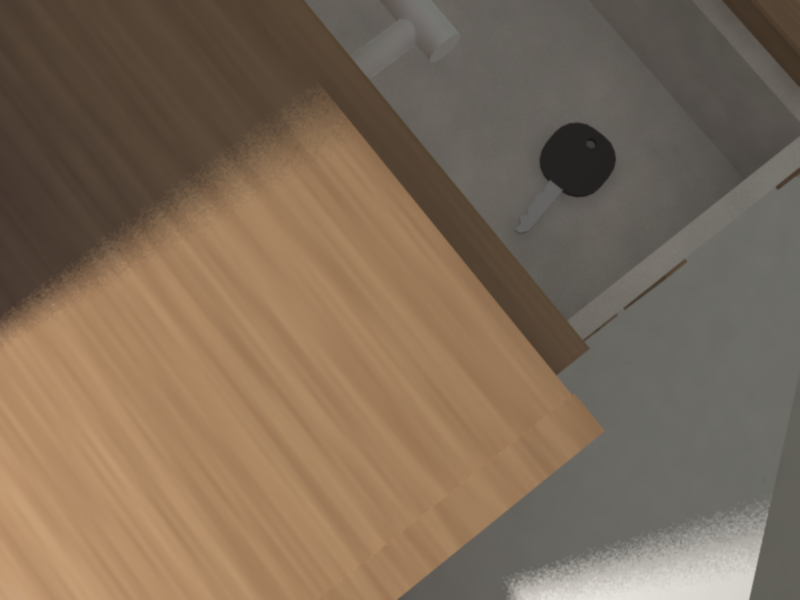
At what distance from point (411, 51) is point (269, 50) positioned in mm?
200

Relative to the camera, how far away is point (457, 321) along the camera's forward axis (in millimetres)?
225

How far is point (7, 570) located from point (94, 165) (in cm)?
8.6

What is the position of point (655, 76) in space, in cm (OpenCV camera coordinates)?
(10.2, -8.9, 42.5)

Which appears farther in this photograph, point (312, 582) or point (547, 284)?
point (547, 284)

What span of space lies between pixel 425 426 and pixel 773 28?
0.682ft

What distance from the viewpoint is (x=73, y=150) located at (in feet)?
0.759

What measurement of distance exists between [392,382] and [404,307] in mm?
16

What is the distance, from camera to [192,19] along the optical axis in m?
0.236

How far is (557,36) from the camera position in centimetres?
42.8

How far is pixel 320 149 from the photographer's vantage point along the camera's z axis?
23.1 centimetres

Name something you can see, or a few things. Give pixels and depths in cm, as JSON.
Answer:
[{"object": "key", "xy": [570, 168], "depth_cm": 41.5}]

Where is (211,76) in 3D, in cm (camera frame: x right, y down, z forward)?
(-4.1, -4.9, 23.4)

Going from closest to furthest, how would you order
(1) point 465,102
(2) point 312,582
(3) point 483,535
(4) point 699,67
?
1. (2) point 312,582
2. (4) point 699,67
3. (1) point 465,102
4. (3) point 483,535

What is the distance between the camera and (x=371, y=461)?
0.220m

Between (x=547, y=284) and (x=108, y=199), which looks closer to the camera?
(x=108, y=199)

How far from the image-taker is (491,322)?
225mm

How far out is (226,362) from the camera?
224 millimetres
